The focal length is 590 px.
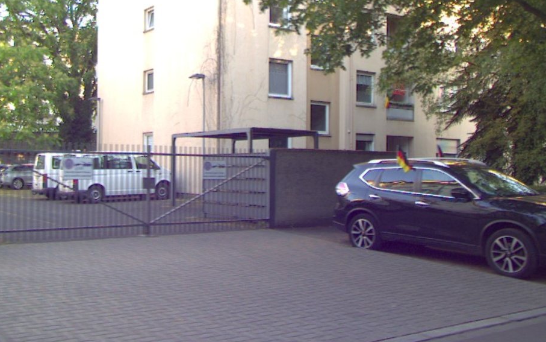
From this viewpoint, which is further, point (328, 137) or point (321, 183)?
point (328, 137)

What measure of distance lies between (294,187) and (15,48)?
2155cm

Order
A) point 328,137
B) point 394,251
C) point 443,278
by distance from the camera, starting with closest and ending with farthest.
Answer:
point 443,278 < point 394,251 < point 328,137

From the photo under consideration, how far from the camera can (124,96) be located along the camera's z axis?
28.5 metres

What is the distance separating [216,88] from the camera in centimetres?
2293

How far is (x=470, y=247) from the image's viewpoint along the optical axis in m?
10.1

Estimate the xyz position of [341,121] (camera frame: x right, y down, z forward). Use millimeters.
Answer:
(2950, -2148, 27658)

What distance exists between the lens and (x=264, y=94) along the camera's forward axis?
24.5m

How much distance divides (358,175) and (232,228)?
2746 millimetres

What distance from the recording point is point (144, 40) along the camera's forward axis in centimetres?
2691

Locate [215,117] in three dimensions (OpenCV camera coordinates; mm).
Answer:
(-2253, -1993, 22977)

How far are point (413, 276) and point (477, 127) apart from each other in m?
21.6

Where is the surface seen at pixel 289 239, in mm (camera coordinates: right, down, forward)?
(278, 1238, 11544)

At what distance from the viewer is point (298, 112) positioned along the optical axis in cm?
2585

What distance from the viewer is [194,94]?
2389cm

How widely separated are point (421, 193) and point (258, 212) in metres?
4.55

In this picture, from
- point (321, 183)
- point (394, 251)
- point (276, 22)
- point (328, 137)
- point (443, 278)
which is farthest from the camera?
point (328, 137)

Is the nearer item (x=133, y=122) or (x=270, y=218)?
(x=270, y=218)

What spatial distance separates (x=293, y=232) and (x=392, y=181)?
7.24ft

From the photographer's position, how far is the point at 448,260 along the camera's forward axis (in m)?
10.2

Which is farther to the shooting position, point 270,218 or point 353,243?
point 270,218

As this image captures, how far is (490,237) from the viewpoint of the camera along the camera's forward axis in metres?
9.83

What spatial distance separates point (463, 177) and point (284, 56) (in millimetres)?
15956
